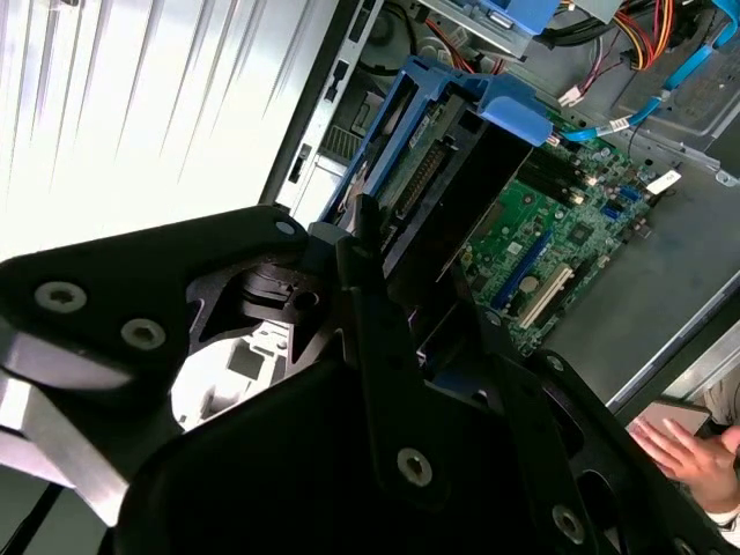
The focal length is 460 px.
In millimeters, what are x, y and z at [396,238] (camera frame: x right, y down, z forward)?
(8, -11, 135)

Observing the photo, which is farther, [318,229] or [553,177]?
[553,177]

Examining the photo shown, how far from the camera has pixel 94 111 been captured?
434 millimetres

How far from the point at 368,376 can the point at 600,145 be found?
0.44 metres

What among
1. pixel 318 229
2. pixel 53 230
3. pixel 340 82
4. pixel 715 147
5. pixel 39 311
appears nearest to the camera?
pixel 39 311

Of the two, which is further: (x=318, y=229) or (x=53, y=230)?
(x=53, y=230)

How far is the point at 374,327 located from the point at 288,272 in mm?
30

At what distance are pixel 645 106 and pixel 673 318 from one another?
0.18 meters

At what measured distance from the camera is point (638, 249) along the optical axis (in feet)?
1.51

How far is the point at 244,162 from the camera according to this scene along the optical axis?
46.0 cm

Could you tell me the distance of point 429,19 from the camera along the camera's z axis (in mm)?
356

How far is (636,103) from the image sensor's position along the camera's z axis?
393 millimetres

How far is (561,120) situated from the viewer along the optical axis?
1.378 feet

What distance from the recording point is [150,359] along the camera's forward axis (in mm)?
66

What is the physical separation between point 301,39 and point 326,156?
177mm

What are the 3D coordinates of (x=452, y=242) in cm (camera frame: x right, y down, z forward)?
(2.4, -0.9, 13.0)

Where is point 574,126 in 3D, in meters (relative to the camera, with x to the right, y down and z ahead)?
(0.192, -0.139, 0.425)

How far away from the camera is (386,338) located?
88 millimetres

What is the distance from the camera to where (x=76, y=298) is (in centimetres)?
6.8

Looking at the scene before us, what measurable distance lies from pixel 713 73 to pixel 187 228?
393mm

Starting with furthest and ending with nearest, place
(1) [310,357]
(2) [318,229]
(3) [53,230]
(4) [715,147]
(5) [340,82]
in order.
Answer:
(3) [53,230]
(4) [715,147]
(5) [340,82]
(2) [318,229]
(1) [310,357]

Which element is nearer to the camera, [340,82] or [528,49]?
[340,82]

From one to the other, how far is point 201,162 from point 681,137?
16.45 inches
